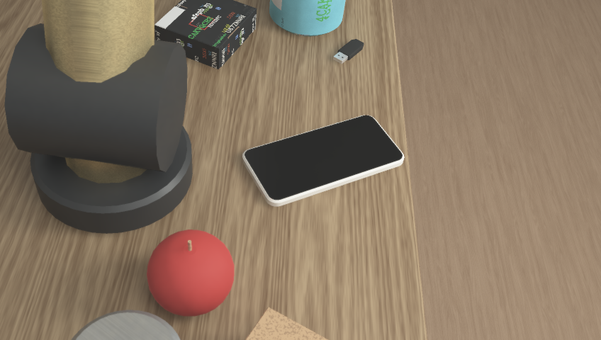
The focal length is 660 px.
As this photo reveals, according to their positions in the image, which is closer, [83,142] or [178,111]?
[83,142]

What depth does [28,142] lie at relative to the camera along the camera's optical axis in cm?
50.5

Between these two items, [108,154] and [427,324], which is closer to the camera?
[108,154]

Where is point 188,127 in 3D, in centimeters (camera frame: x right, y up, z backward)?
(-11.0, 4.2, -65.0)

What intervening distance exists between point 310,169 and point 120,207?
17.8 centimetres

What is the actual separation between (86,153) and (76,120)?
0.03 meters

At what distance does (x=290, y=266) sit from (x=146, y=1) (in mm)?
238

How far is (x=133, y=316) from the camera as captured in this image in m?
0.37

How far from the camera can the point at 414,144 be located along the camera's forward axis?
6.357ft

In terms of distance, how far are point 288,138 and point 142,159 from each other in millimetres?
176

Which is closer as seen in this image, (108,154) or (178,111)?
(108,154)

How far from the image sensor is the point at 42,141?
50.0 centimetres

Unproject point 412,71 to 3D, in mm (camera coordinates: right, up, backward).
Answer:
(367, 321, -2164)

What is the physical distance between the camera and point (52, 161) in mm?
558

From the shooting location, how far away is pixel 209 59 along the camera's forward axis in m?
0.71

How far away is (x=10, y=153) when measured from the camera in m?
0.61

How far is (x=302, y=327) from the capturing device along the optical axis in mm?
460
